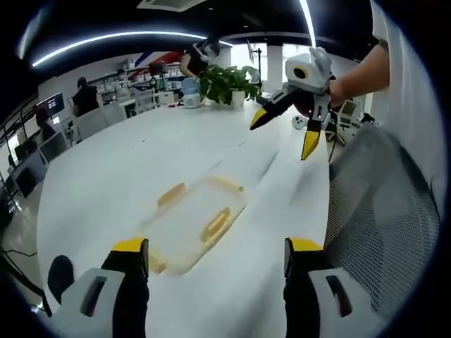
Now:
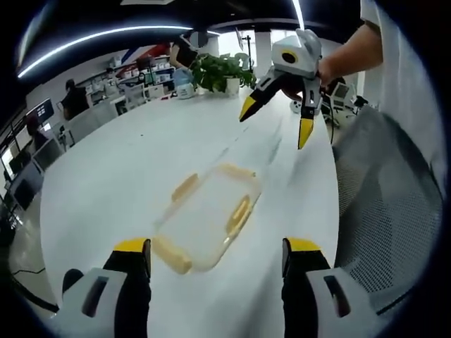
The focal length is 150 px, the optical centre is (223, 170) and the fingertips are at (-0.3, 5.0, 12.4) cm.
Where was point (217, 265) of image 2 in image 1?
[191, 269]
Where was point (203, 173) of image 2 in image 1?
[194, 182]
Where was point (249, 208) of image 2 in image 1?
[229, 221]
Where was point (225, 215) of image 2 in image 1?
[206, 225]
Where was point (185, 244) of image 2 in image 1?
[162, 247]
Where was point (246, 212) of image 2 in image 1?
[224, 224]
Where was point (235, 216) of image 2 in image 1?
[210, 227]
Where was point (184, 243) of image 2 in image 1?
[163, 246]
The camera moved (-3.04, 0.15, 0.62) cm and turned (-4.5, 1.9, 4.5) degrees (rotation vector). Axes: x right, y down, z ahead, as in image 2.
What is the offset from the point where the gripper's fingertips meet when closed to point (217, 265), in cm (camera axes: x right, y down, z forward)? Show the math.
Same point in image 1: (191, 269)
Lens distortion: too large to triangulate
Depth by eye ≈ 15.8 cm
Right of the camera ≈ -0.7 cm
Down from the camera ≈ 11.6 cm
From the fingertips = (right, down, depth) - fingertips = (-0.7, 11.6, 15.8) - (-0.3, 5.0, 12.4) = (-0.4, 6.6, 3.4) cm
Between the fingers? no
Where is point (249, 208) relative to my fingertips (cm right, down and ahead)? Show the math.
Same point in image 1: (229, 221)
Lens distortion: small
Without the rotation = (229, 221) rotated by (4.5, -1.9, -4.5) degrees = (227, 208)
Disparity in x = 227 - 249 = -22 px
Pixels from centre = 227 - 223 = 4 px
Depth = (focal length * move right - pixels from centre * move ahead) / disparity = (150 * (-3.04) - 4 * 0.62) / (-22) = (-456 - 2.48) / (-22) = -458.48 / (-22) = 20.8 cm
Right of the camera ≈ 3.8 cm
Down from the camera ≈ 5.4 cm
From the fingertips = (right, down, depth) - fingertips = (3.8, 5.4, 20.8) - (-0.3, 5.0, 12.4) = (4.1, 0.4, 8.4) cm
Between the fingers? no
